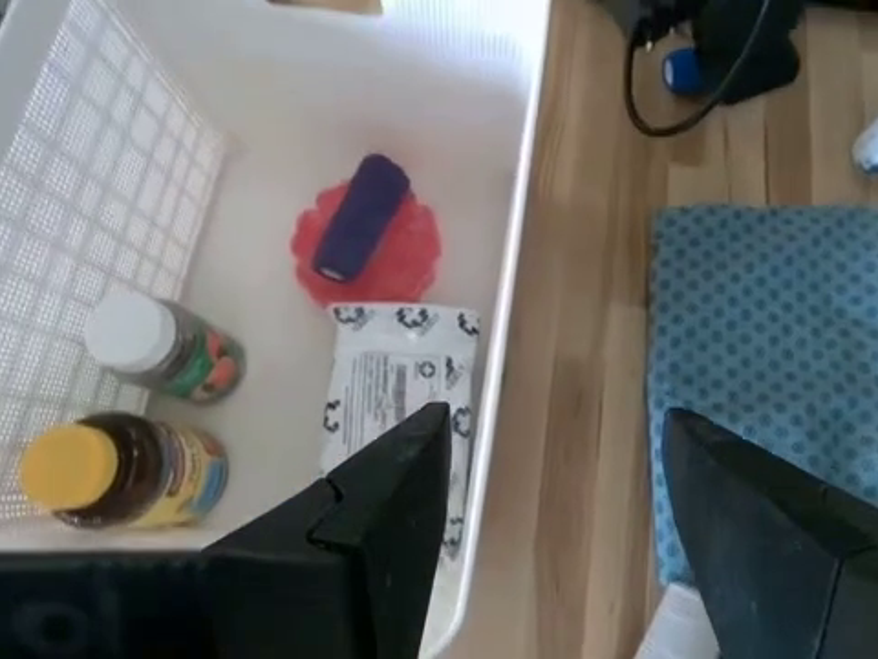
The white cap seen at (132, 321) less wide than 10 cm? True or false? True
I need to know which of the white printed packet and the yellow cap seen at (72, 456) is farther from the camera. The white printed packet
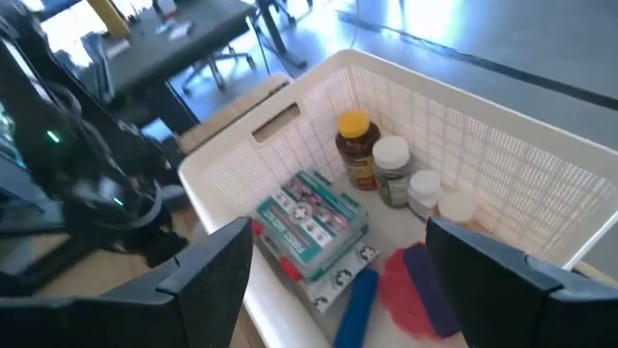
The yellow cap seen at (352, 119) less wide than 8 cm? True or false? True
I need to know which of the yellow cap seen at (352, 119) and the blue tube seen at (352, 328) is farther from the camera. The yellow cap
